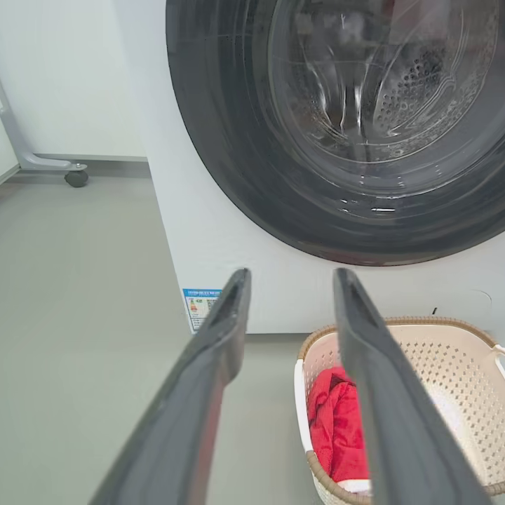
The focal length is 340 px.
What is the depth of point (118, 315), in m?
0.688
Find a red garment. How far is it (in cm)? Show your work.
Pixel: (334, 411)
Edge pixels: (327, 369), (344, 480)
Size in pixels = √((344 − 327)² + (480 − 369)²) = 112 px
Physical size ≈ 14.1 cm
Depth = focal length × physical size ÷ size in pixels = 340 × 14.1 ÷ 112 = 42.8 cm
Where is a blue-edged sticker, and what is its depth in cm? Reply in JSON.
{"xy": [200, 297], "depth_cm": 58.2}
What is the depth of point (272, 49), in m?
0.356
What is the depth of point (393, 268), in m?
0.545
